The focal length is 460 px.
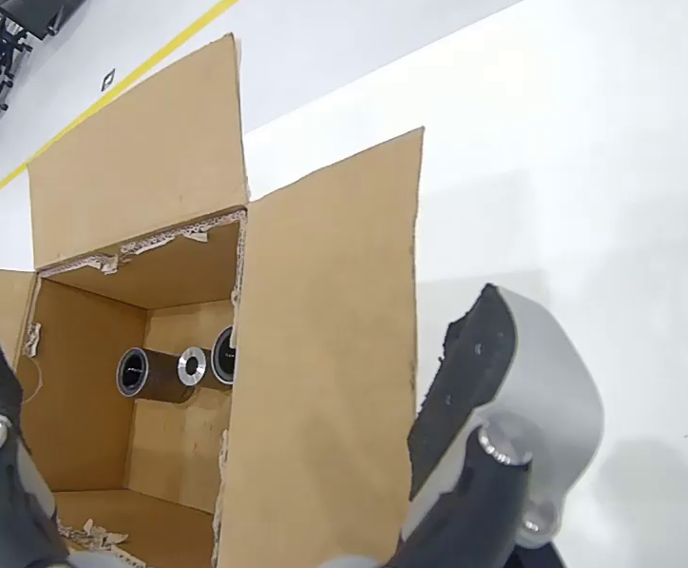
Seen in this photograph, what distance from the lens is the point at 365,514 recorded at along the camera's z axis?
188 millimetres

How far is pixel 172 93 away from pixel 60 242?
197mm

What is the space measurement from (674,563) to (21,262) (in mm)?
2609

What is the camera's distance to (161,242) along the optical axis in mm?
331

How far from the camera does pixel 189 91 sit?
0.305 meters

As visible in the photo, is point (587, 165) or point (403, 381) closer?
point (403, 381)

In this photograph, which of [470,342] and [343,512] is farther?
[343,512]

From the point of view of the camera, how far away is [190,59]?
0.305 metres

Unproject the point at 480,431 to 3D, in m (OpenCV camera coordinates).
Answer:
(0.022, 0.024, 0.080)

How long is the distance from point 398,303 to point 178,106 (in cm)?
22.7

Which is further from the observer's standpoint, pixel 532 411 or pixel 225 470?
pixel 225 470

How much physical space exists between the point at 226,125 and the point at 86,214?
179 millimetres

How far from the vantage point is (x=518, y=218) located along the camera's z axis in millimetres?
369

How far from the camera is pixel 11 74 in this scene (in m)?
3.337

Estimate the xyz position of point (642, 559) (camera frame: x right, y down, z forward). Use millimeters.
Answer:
(168, 155, 276)

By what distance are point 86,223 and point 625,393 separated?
425mm

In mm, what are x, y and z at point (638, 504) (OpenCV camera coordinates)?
(168, 127, 285)

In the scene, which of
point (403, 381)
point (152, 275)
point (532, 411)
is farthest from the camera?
point (152, 275)

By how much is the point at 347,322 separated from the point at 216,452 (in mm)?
293

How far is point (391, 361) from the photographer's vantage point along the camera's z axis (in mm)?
196

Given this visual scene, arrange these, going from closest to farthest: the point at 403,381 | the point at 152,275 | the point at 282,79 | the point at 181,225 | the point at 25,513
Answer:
the point at 25,513 → the point at 403,381 → the point at 181,225 → the point at 152,275 → the point at 282,79

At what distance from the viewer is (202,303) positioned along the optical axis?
49.5cm

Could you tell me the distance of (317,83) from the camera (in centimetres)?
144.7
